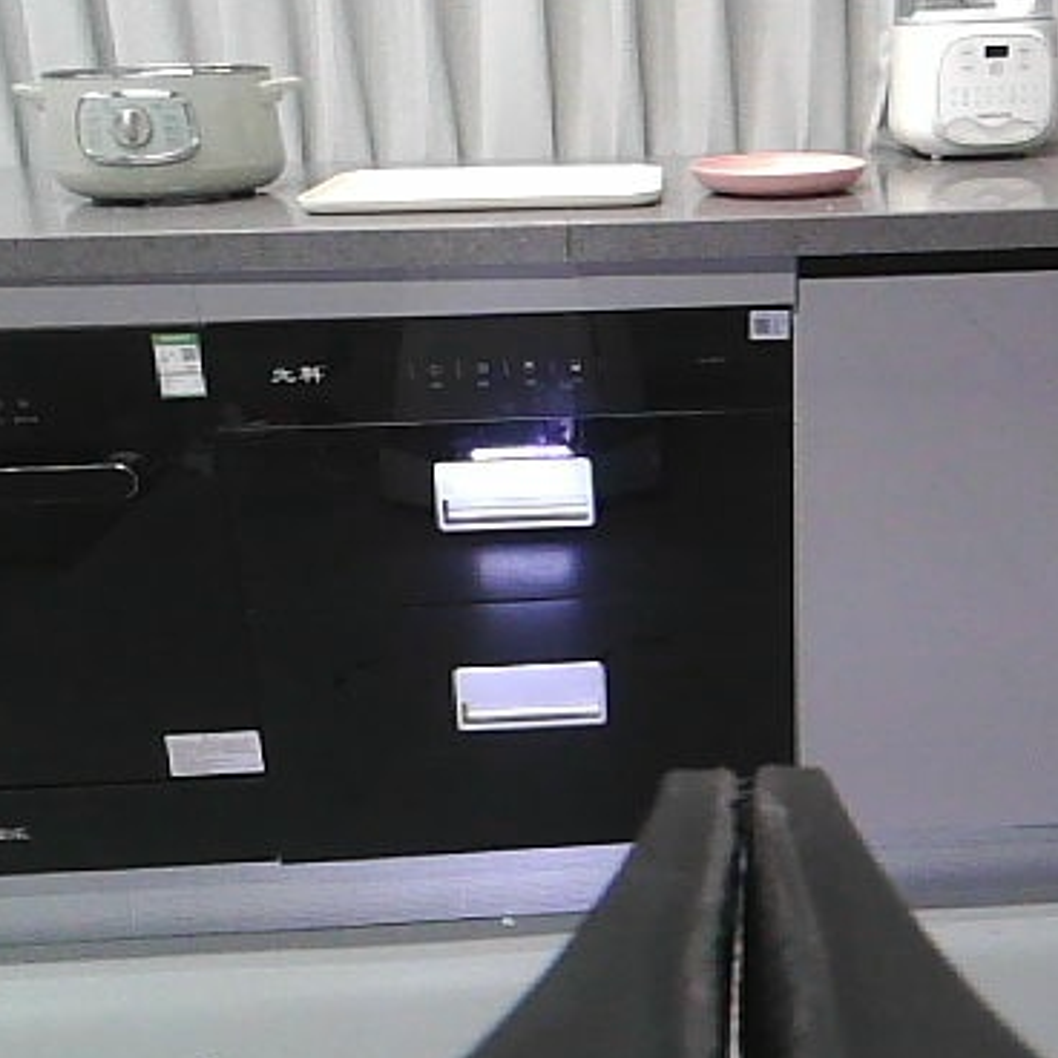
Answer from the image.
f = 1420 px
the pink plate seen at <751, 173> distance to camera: 150.6 centimetres
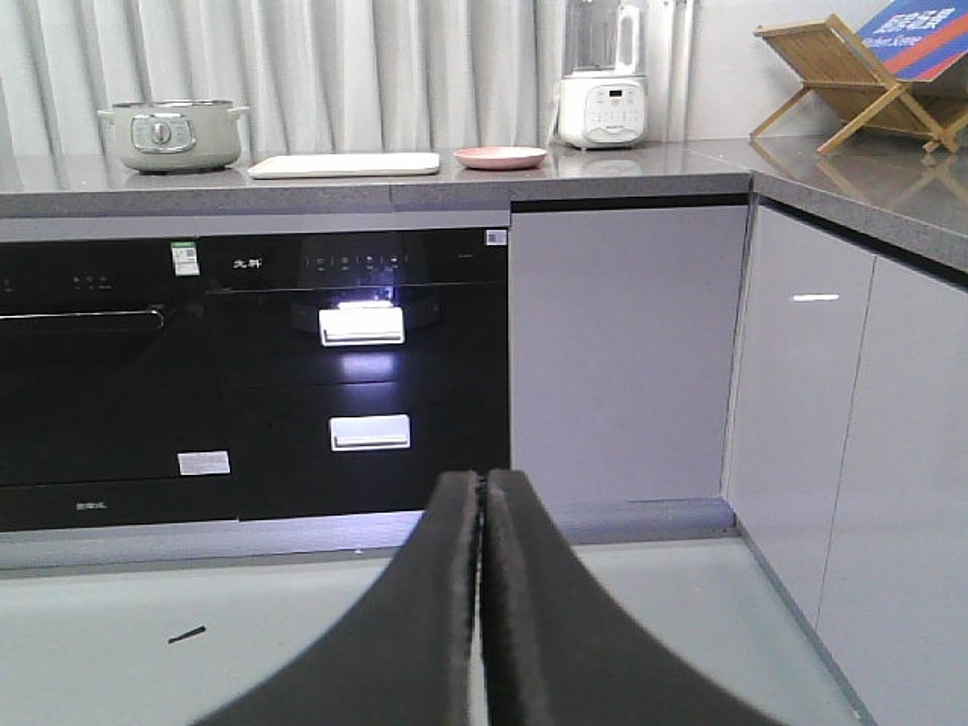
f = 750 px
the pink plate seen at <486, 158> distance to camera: 149.9 centimetres
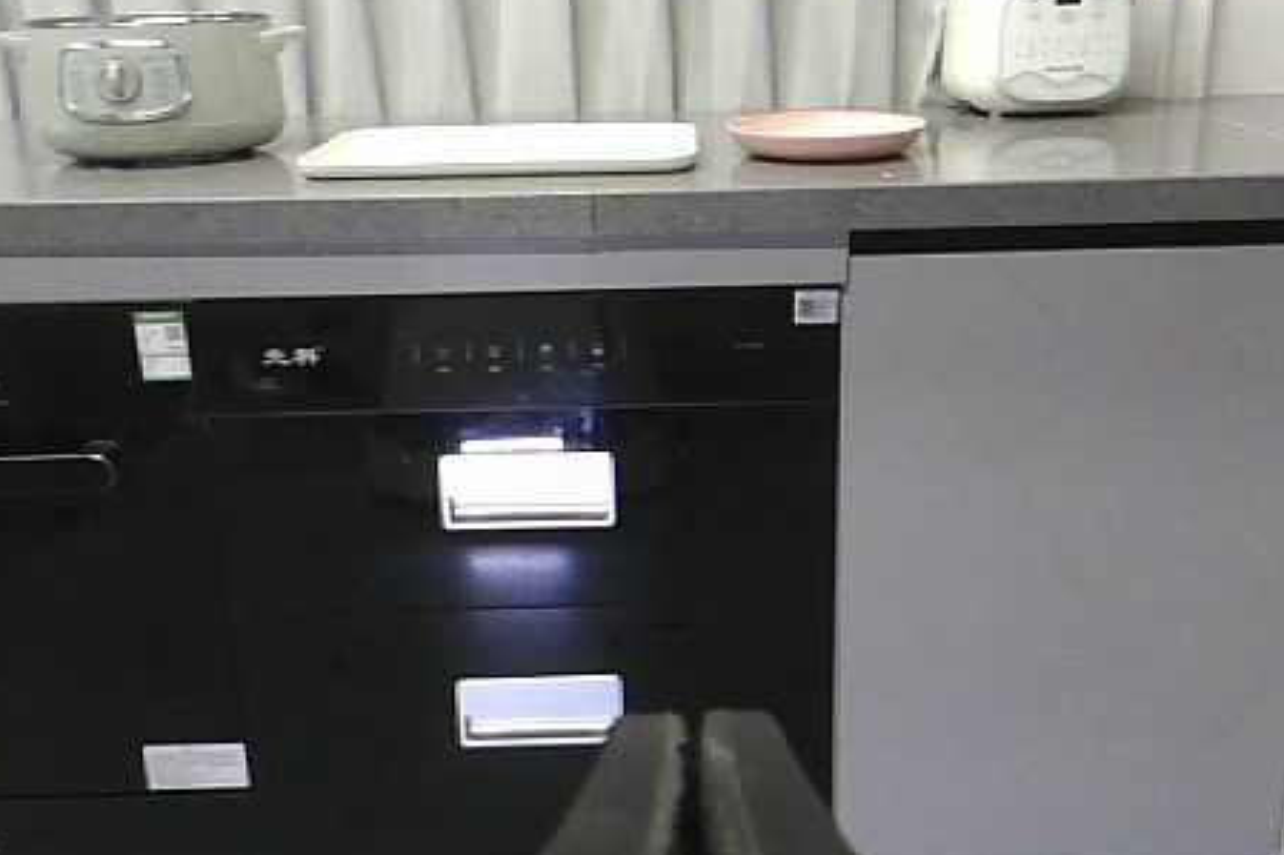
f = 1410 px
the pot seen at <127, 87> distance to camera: 134.8 centimetres
